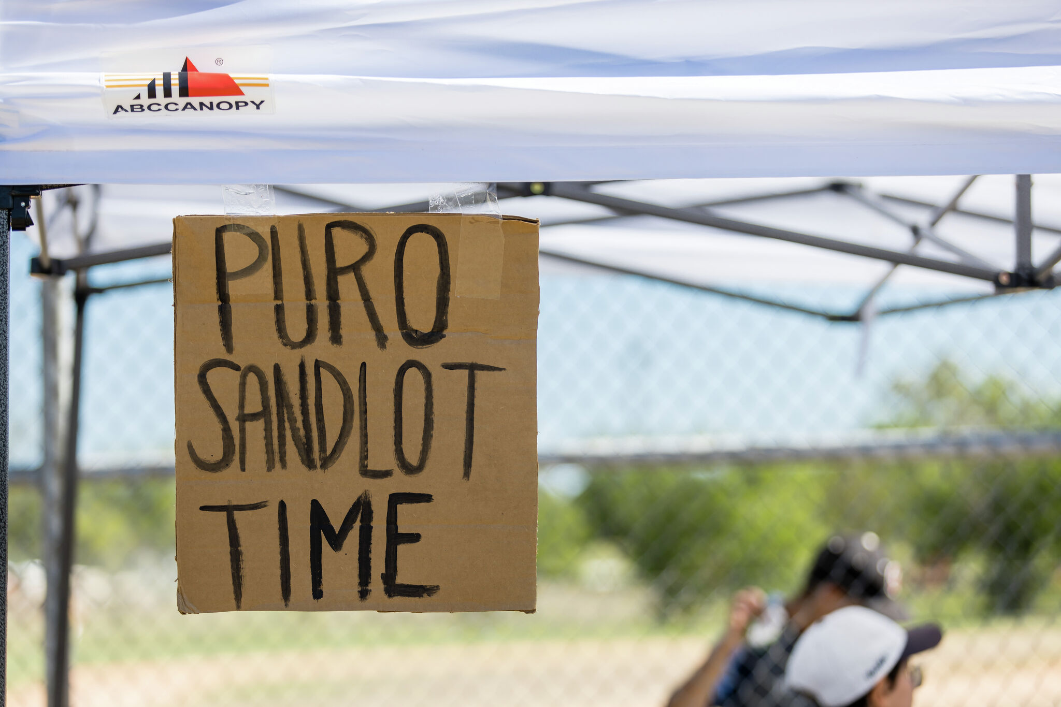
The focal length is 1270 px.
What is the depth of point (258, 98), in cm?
140.1
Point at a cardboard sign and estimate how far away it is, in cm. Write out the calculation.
Pixel: (355, 414)
Edges: (345, 216), (367, 607)
Size in the image = √((367 - 345)² + (607 - 216)²) = 392 px
Real size ≈ 46.0 cm
Distance from the camera = focal length · real size / size in the image = 1270 · 46.0 / 392 = 149.0 cm
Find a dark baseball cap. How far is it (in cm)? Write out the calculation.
Pixel: (859, 572)
Edges: (822, 546), (908, 615)
Size in the image = √((908 - 822)² + (615 - 546)²) = 110 px
Real size ≈ 24.6 cm
Distance from the camera = focal length · real size / size in the image = 1270 · 24.6 / 110 = 284.0 cm
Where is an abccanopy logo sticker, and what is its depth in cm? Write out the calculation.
Pixel: (186, 92)
Edges: (103, 92), (271, 92)
Size in the image = 271 - 103 = 168 px
Real size ≈ 18.5 cm
Distance from the camera = focal length · real size / size in the image = 1270 · 18.5 / 168 = 139.9 cm
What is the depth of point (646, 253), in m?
2.584
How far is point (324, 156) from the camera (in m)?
1.415
